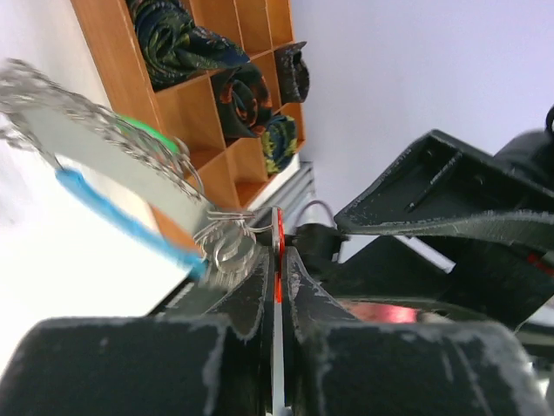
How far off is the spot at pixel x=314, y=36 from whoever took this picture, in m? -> The spot at pixel x=314, y=36 is at a depth of 0.666 meters.
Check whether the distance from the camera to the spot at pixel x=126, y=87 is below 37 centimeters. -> Yes.
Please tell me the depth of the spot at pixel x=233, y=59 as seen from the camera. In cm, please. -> From where the picture was taken, the spot at pixel x=233, y=59 is about 31.2 centimeters away.
